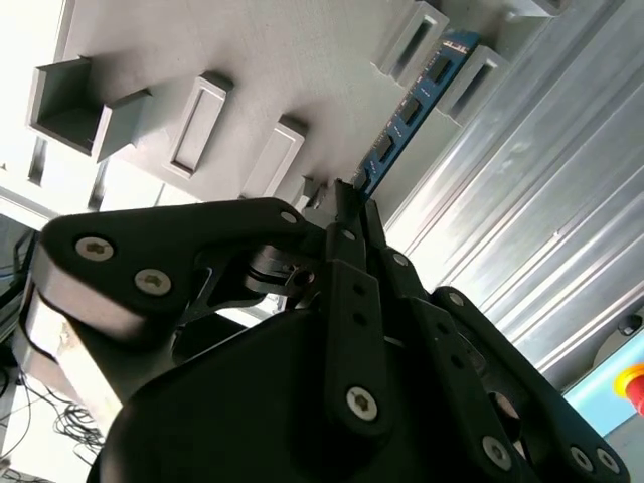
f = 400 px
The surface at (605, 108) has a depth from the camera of 22.1 centimetres.
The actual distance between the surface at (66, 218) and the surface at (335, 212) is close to 8.8 centimetres.
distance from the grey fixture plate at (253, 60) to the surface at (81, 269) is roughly 17.2 centimetres
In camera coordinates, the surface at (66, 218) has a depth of 7.9 centimetres.
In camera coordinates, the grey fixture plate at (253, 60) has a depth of 21.1 centimetres.
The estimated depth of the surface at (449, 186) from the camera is 24.8 centimetres.
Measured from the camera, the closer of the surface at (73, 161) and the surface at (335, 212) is the surface at (335, 212).
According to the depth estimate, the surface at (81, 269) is 7.1 centimetres from the camera.
